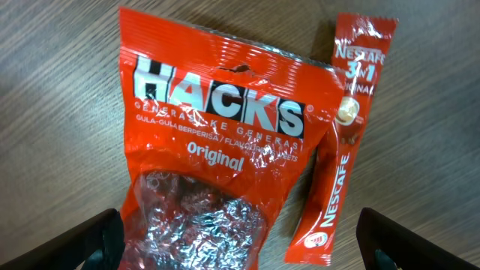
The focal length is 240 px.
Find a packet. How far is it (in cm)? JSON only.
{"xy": [227, 122], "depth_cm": 11.7}
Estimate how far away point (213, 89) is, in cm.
11.6
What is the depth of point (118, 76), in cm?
14.3
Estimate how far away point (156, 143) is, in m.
0.123
